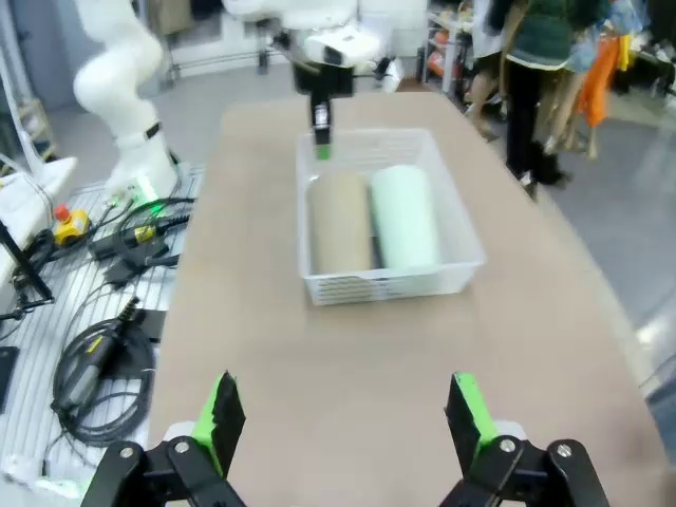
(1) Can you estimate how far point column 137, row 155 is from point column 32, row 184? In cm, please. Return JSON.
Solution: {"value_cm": 47.2}
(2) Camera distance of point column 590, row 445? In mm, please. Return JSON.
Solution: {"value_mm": 331}
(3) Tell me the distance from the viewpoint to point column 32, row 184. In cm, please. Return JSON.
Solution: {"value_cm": 86.1}
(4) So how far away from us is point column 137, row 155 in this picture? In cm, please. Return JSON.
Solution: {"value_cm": 75.9}
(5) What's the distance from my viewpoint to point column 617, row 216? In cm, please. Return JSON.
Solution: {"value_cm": 191.3}
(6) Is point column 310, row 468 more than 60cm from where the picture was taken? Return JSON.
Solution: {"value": false}
